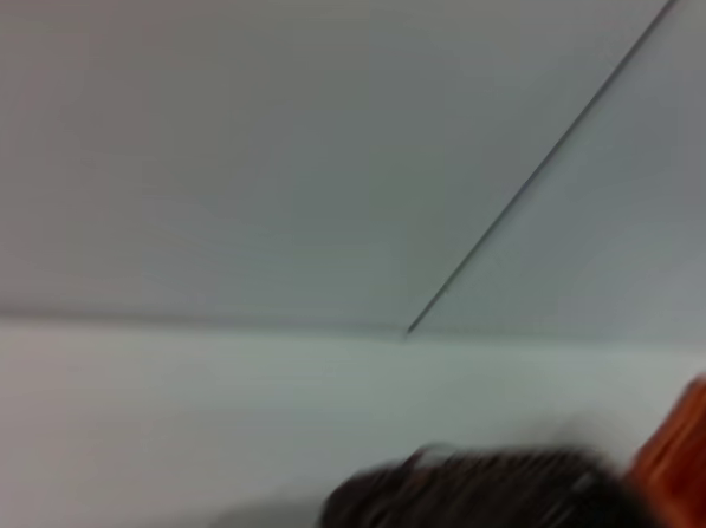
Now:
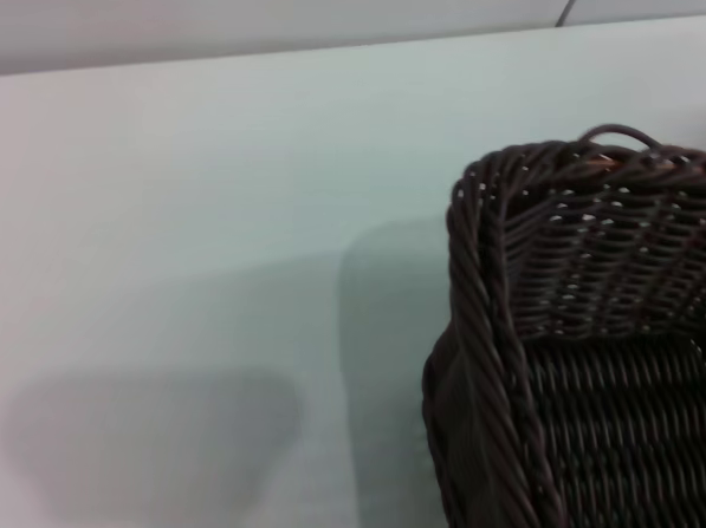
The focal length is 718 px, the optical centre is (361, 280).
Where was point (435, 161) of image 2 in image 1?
[310, 437]
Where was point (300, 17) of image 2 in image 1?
[209, 295]
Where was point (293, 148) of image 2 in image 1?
[184, 411]
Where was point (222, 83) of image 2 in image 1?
[126, 341]
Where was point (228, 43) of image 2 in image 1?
[139, 307]
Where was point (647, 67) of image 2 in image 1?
[482, 375]
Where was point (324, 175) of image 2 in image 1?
[210, 440]
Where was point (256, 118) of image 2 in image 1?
[153, 379]
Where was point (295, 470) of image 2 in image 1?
out of view
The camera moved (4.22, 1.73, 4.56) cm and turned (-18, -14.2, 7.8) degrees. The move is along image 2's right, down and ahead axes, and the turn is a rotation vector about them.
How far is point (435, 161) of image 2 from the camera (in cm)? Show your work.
In image 1: (310, 437)
Lens distortion: small
Without the rotation = (310, 437) rotated by (18, 14.2, -7.8) degrees = (496, 202)
Parallax in x = 496 - 435 = 61 px
Pixels from centre = 496 - 361 = 135 px
Depth = (focal length × move right - pixels from centre × move ahead) / parallax = (718 × 4.22 - 135 × 4.56) / 61 = (3029.96 - 615.6) / 61 = 2414.36 / 61 = 39.6 cm
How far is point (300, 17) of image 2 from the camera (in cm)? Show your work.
In image 1: (209, 295)
Lens distortion: small
Without the rotation = (209, 295) rotated by (18, 14.2, -7.8) degrees = (375, 74)
Parallax in x = 375 - 300 = 75 px
Pixels from centre = 375 - 361 = 14 px
Depth = (focal length × move right - pixels from centre × move ahead) / parallax = (718 × 4.22 - 14 × 4.56) / 75 = (3029.96 - 63.84) / 75 = 2966.12 / 75 = 39.5 cm
